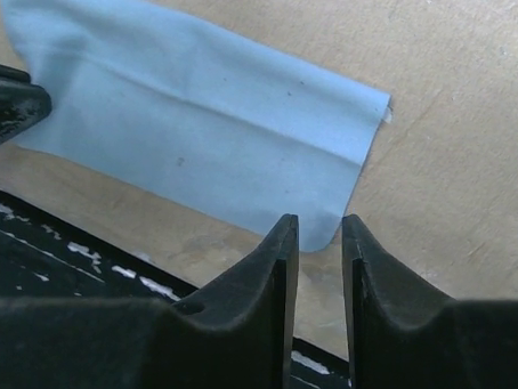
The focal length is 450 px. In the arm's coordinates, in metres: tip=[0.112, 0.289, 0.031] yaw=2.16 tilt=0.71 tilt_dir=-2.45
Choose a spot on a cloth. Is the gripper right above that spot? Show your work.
Cloth: pixel (192, 126)
Going straight down, the gripper lands at: (325, 208)
Gap right in the picture: about -0.049 m
Gap up in the picture: about 0.031 m
Picture right, in the arm's axes = (cos(yaw), sin(yaw)) = (cos(2.16), sin(2.16)) = (-0.556, 0.831)
Picture up, in the arm's axes = (-sin(yaw), cos(yaw)) = (-0.831, -0.556)
Move = gap right * picture right + gap up * picture up = -0.049 * (-0.556, 0.831) + 0.031 * (-0.831, -0.556) = (0.001, -0.058) m
Goal = tip + move = (0.112, 0.289) + (0.001, -0.058) = (0.113, 0.231) m
Distance to move = sqrt(0.001^2 + (-0.058)^2) = 0.058 m
Lined up (within 0.02 m)? 0.058 >= 0.02, so no
